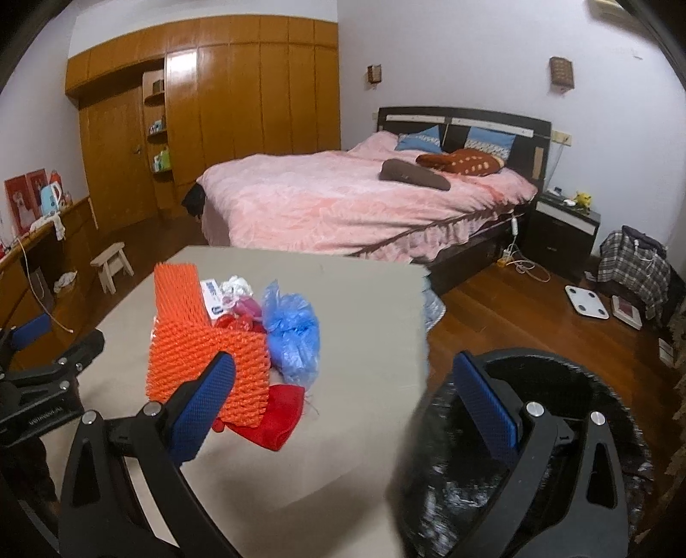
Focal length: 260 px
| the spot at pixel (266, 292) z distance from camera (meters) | 0.29 |
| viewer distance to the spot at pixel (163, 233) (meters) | 2.18 |
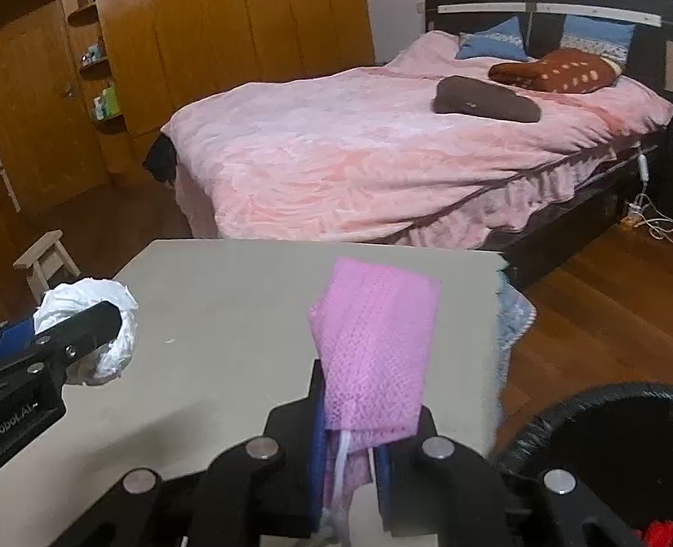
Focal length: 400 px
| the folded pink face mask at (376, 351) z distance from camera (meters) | 0.11 |
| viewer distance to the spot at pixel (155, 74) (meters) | 2.51 |
